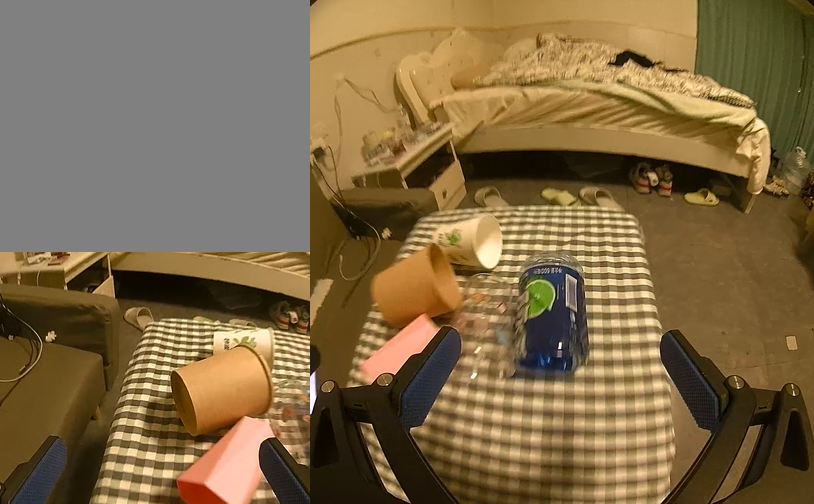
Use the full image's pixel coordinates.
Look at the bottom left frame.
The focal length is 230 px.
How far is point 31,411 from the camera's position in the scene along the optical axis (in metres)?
0.524

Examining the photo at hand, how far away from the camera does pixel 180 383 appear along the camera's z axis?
0.759ft

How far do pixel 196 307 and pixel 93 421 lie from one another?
988 millimetres

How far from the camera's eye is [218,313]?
140.5cm

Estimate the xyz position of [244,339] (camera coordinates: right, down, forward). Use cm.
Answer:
(11.7, -5.0, 28.6)

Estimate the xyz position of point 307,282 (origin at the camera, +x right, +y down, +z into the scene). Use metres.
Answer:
(0.839, -0.525, 1.011)

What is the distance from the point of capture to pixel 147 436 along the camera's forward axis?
10.15 inches

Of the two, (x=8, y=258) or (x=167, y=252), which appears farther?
(x=167, y=252)

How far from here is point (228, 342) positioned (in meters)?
0.291

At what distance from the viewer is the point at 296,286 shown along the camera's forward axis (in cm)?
105.7

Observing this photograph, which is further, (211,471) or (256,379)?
(256,379)

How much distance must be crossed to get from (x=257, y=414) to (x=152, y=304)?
52.86 inches

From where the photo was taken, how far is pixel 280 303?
4.249 feet

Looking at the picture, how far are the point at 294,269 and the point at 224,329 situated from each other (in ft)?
3.327

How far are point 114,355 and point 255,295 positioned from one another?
119.0 cm

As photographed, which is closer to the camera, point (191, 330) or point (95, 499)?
point (95, 499)

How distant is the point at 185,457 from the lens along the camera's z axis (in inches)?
9.41
